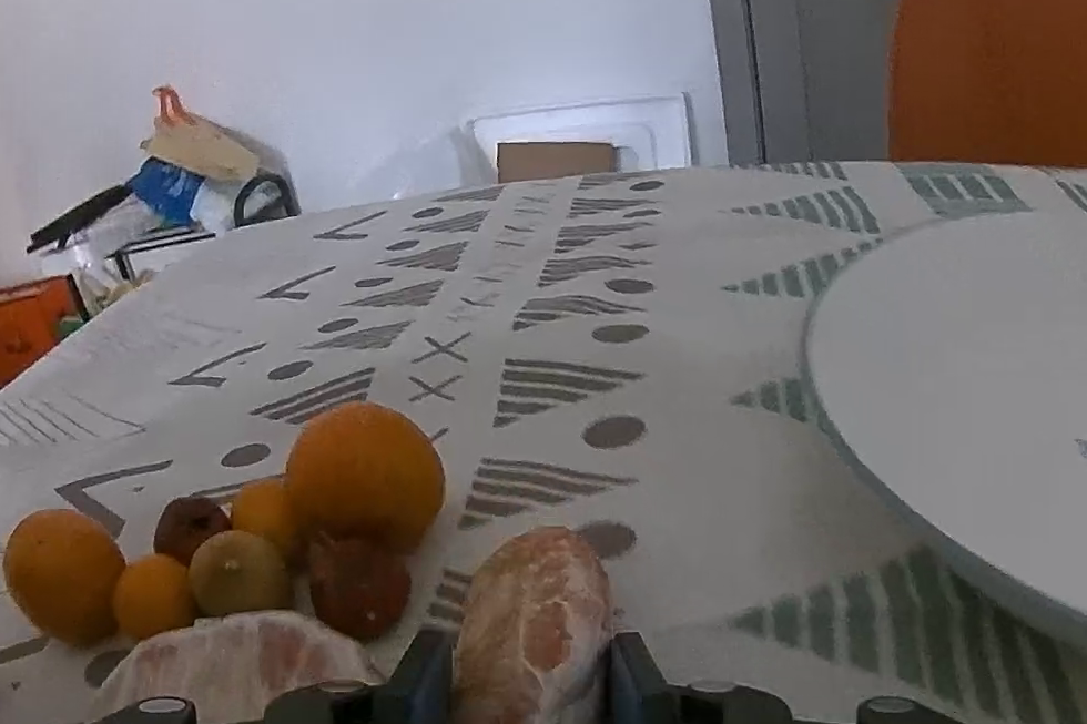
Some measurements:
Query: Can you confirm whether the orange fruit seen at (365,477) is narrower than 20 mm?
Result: no
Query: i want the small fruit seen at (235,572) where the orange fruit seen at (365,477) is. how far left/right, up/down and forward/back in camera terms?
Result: right: 33 mm, up: 24 mm, forward: 3 mm
